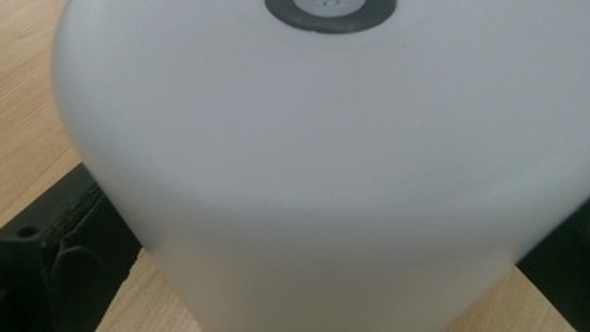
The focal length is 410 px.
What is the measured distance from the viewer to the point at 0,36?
0.780 feet

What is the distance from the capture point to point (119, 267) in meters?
0.078

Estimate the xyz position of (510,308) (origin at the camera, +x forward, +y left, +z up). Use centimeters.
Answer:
(15.2, -7.6, -5.1)

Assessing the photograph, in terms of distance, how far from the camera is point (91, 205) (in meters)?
0.067

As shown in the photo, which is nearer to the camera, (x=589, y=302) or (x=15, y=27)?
(x=589, y=302)

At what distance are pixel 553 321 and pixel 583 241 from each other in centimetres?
10.3

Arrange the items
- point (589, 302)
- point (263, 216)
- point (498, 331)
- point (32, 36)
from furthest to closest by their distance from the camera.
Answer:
1. point (32, 36)
2. point (498, 331)
3. point (589, 302)
4. point (263, 216)

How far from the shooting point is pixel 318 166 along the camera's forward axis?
4.2cm

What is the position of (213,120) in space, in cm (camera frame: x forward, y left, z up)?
(4.4, 0.9, 0.5)

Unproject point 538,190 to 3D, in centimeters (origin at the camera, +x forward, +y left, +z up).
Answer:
(4.2, -2.4, -0.2)

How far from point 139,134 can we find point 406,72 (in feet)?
0.103

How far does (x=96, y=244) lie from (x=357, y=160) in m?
0.052

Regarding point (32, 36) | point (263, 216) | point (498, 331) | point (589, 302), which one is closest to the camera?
point (263, 216)

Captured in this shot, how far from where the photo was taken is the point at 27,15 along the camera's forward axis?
0.819 feet

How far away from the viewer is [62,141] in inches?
7.57

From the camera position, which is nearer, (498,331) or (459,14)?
(459,14)

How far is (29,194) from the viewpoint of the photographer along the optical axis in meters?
0.175

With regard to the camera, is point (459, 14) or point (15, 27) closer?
point (459, 14)

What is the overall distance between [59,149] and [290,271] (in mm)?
185

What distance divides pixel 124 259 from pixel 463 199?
65 millimetres

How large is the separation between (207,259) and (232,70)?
0.023 metres

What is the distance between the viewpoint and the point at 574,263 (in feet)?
0.230

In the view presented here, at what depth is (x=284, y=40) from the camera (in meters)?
0.050
